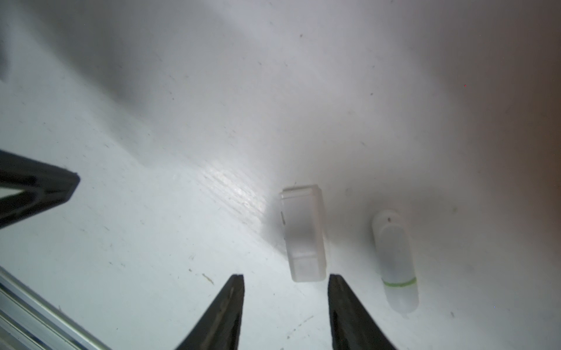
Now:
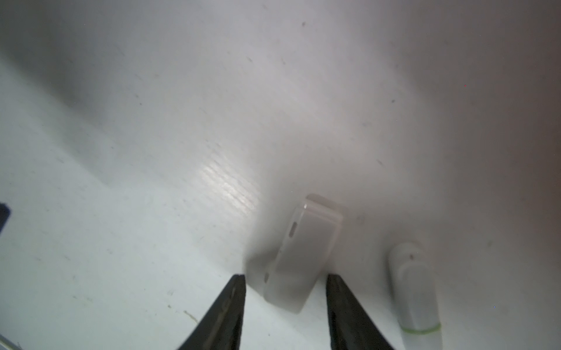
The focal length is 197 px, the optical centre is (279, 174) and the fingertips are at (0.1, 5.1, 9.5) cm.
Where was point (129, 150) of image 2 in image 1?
[162, 136]
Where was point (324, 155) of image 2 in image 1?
[318, 138]
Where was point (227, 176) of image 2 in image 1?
[240, 157]
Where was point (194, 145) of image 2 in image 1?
[214, 132]
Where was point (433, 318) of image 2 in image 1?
[409, 273]
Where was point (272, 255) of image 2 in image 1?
[276, 222]
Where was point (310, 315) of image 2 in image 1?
[307, 281]
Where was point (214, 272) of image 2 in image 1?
[228, 239]
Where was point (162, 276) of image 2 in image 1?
[185, 243]
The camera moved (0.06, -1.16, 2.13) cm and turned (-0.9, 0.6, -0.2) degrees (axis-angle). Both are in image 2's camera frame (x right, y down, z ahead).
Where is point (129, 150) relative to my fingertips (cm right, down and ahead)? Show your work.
Same point in image 1: (162, 136)
Lens distortion: small
Corrected for the turn = (162, 136) rotated by (0.9, -0.6, 0.2) degrees = (159, 132)
Shift in x = 159 - 129 = 30 px
Pixels from centre = 159 - 279 = -120 px
Depth = (focal length × move right - pixels from centre × move ahead) / shift = (197 × 0.06 - (-120) × 2.13) / 30 = (11.82 - (-255.6)) / 30 = 267.42 / 30 = 8.9 cm
Right of the camera = (x - centre x) × depth / focal length = (129 - 279) × 8.9 / 197 = -6.8 cm
Down from the camera = (y - centre y) × depth / focal length = (150 - 174) × 8.9 / 197 = -1.1 cm
Offset = (right, down, depth) - fingertips = (-6.8, -1.1, 8.9) - (0.1, 5.1, 9.5) = (-6.9, -6.2, -0.6) cm
If I closed now, would that point be between the fingertips? no
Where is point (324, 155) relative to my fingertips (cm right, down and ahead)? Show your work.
Same point in image 1: (318, 138)
Lens distortion: small, but non-square pixels can throw off triangulation
Depth ≈ 8.1 cm
Right of the camera = (x - centre x) × depth / focal length = (324 - 279) × 8.1 / 197 = 1.9 cm
Down from the camera = (y - centre y) × depth / focal length = (155 - 174) × 8.1 / 197 = -0.8 cm
Offset = (right, down, depth) - fingertips = (1.9, -0.8, 8.1) - (0.1, 5.1, 9.5) = (1.8, -5.9, -1.4) cm
If I closed now, would that point be between the fingertips? no
